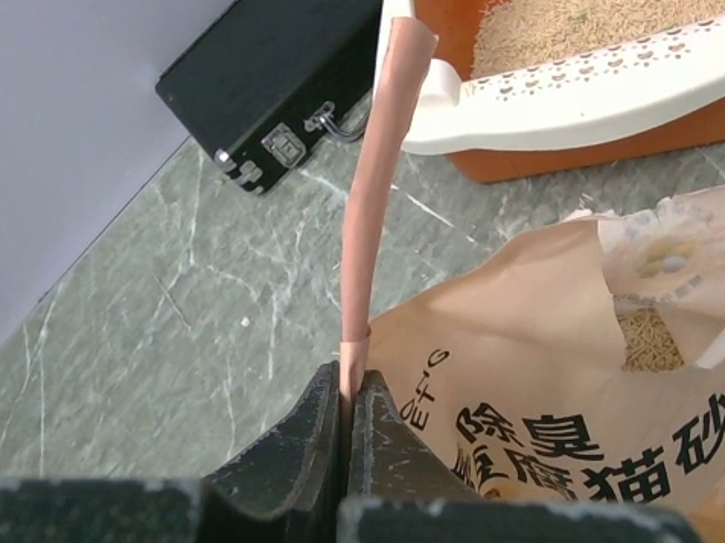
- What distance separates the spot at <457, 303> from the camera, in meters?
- 0.158 meters
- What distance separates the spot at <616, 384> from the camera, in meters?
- 0.165 meters
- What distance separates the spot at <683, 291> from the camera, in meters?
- 0.208 meters
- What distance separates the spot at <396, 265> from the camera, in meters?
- 0.492 meters
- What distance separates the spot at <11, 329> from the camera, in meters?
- 0.724 meters
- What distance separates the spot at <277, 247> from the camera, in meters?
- 0.567 meters
